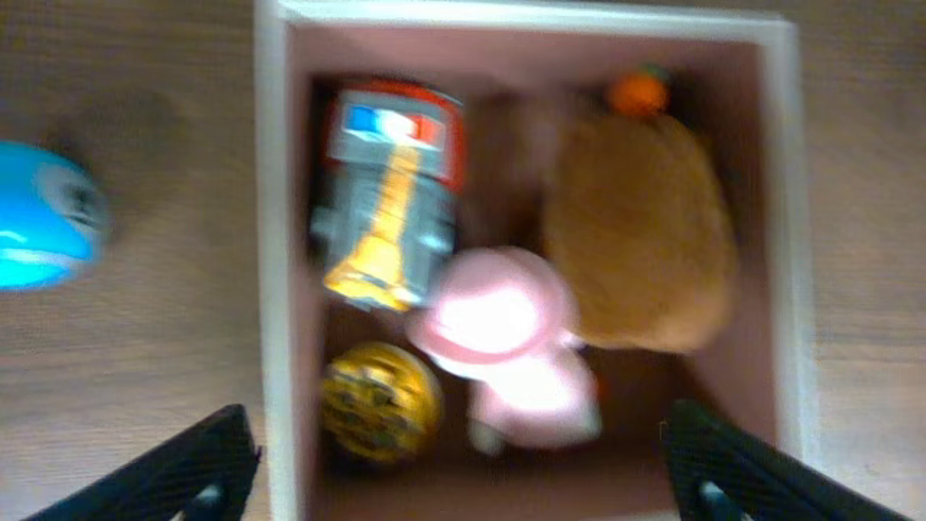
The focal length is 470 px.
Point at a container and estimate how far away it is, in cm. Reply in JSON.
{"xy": [481, 48], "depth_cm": 19.3}
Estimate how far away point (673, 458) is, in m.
0.092
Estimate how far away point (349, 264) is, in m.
0.173
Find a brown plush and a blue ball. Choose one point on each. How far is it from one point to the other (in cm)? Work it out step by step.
Brown plush: at (638, 236), depth: about 18.8 cm
Blue ball: at (52, 203), depth: about 18.7 cm
Offset across the image: about 23.6 cm
Depth offset = 18.8 - 18.7 = 0.1 cm
Distance = sqrt(offset across the image^2 + depth offset^2) = sqrt(23.6^2 + 0.1^2) = 23.6 cm
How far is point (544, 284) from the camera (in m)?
0.195
